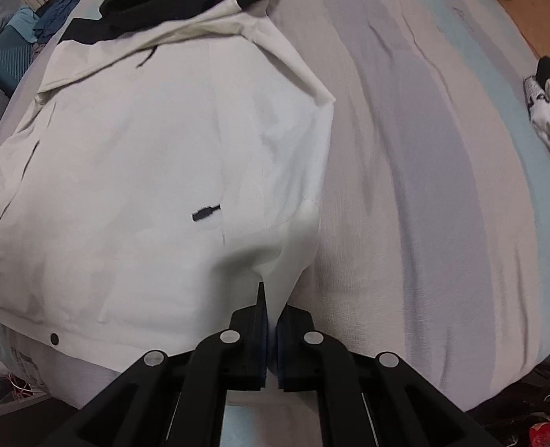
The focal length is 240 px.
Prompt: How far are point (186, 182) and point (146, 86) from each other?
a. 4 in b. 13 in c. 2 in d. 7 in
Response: d

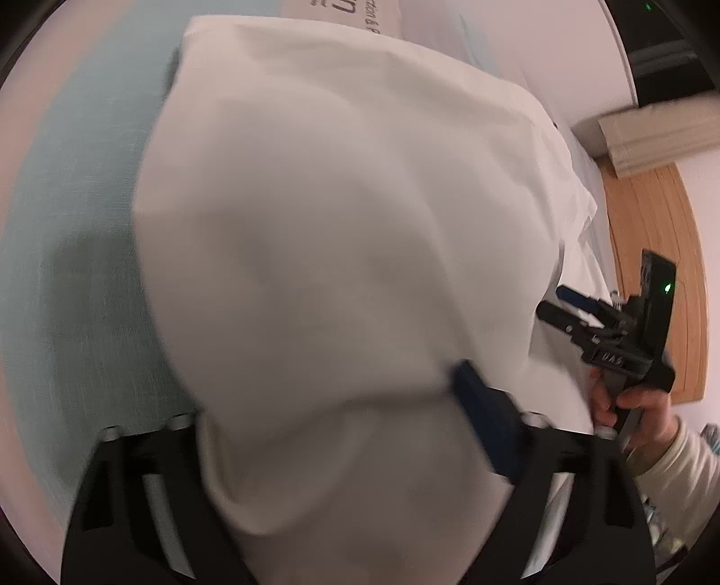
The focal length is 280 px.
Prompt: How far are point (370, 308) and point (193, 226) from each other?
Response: 3 in

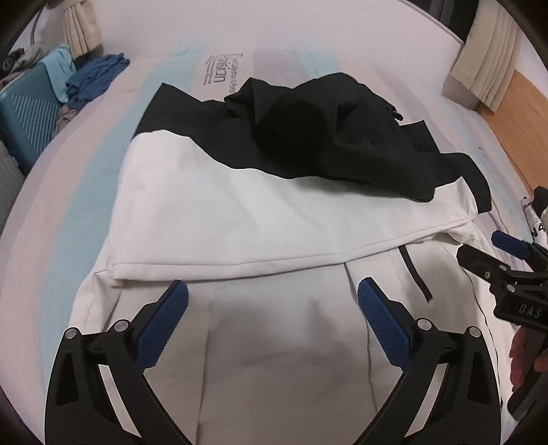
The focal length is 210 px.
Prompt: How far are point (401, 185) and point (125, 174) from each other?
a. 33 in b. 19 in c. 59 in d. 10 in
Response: d

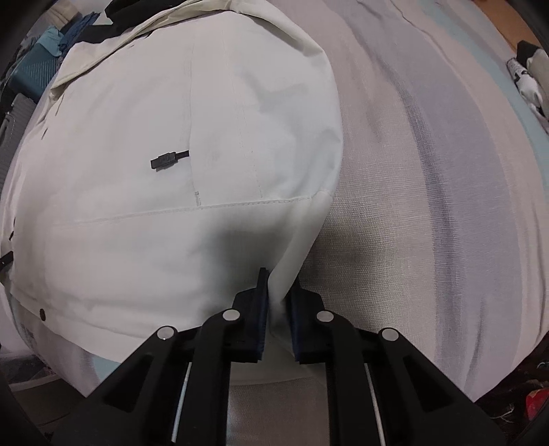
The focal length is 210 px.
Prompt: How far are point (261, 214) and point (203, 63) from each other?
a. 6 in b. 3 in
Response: a

